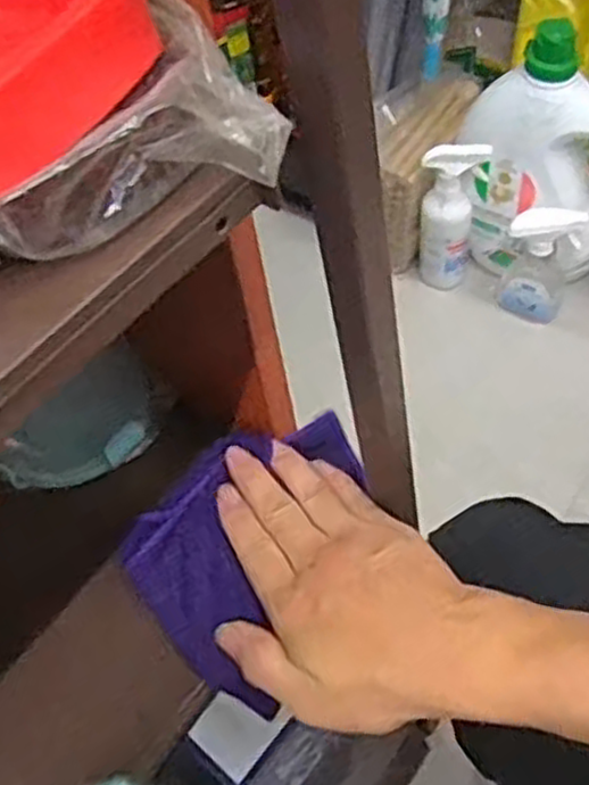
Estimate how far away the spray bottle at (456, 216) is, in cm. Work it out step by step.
Endpoints: (461, 144), (429, 286)
Actual size ~ 20.7 cm
Size in pixels = sqrt((461 - 429)**2 + (286 - 144)**2) = 146 px
Focal length ~ 840 px
Depth = focal length * actual size / size in pixels = 840 * 20.7 / 146 = 119.1 cm
